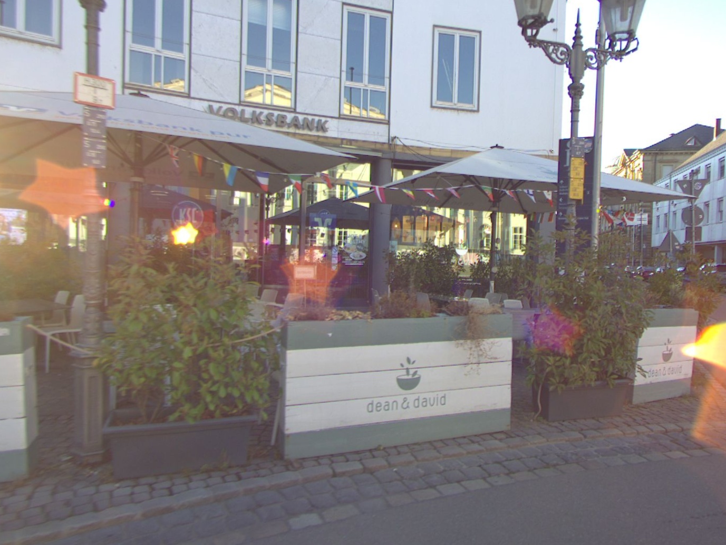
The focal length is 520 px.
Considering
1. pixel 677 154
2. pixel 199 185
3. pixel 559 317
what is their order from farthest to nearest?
1. pixel 677 154
2. pixel 199 185
3. pixel 559 317

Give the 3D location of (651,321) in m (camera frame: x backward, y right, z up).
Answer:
(-5.39, 3.03, -0.49)

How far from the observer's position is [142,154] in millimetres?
8095

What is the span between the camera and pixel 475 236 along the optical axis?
5985 centimetres

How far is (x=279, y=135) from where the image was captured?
5771mm

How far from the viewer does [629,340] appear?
4.80m

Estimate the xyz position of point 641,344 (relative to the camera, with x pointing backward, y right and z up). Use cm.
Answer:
(-538, 292, -72)

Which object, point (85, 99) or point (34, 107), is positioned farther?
point (34, 107)

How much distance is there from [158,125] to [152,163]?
3590 mm

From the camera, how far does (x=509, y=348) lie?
752 centimetres

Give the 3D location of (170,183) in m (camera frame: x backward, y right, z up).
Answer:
(-9.02, -3.27, 1.46)

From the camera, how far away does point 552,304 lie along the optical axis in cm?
499

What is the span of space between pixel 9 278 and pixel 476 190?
821 centimetres

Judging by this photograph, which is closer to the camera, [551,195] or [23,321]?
[23,321]

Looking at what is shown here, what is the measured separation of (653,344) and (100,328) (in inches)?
206

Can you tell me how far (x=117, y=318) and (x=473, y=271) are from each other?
789 centimetres

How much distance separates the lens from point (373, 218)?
13315mm

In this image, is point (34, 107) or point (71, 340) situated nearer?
point (71, 340)

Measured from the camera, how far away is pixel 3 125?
624 cm

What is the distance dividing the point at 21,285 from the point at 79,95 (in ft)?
16.0

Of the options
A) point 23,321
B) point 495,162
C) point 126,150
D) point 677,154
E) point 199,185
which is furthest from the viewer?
point 677,154

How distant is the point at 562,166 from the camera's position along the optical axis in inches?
238

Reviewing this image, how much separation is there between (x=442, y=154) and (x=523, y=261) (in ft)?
13.6
